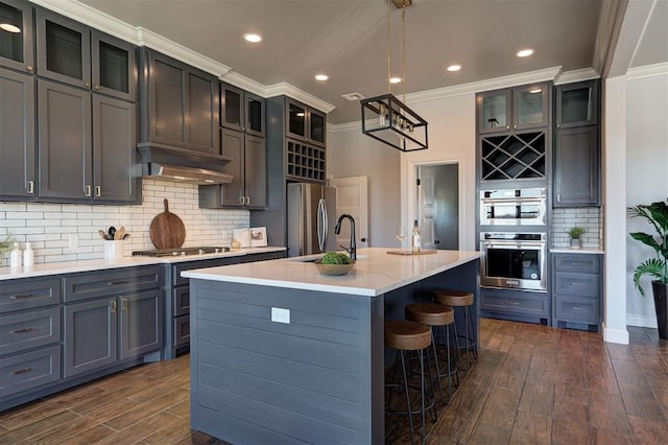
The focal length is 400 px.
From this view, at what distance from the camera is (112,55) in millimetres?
3520

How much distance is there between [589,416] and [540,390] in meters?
0.39

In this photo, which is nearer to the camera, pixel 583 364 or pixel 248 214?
pixel 583 364

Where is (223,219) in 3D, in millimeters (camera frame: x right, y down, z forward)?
(-1368, -32, 4969)

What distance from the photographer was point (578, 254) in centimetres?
445

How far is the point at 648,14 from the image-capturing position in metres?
2.76

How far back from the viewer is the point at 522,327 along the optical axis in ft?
15.0

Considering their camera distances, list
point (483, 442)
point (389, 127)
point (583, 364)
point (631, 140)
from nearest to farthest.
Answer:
point (483, 442) < point (389, 127) < point (583, 364) < point (631, 140)

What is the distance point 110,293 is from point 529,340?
3.91 metres

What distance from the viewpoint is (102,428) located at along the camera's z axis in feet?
7.70

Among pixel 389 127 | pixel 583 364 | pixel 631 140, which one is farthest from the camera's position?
pixel 631 140

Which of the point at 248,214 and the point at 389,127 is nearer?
the point at 389,127

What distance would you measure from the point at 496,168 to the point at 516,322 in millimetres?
1868

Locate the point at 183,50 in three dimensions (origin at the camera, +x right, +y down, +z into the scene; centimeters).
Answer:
(-147, -168, 391)

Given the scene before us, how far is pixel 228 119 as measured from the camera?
15.1 feet

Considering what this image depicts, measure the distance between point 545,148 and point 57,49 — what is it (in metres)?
4.91

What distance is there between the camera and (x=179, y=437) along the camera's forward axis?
2.24 meters

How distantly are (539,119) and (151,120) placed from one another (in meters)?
4.24

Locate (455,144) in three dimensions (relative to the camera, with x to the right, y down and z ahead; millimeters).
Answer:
(1585, -1014, 5215)

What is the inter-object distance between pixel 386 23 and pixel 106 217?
3.05 meters

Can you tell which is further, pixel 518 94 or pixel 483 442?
pixel 518 94

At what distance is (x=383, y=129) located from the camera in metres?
2.87

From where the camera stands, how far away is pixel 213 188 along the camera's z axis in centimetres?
454
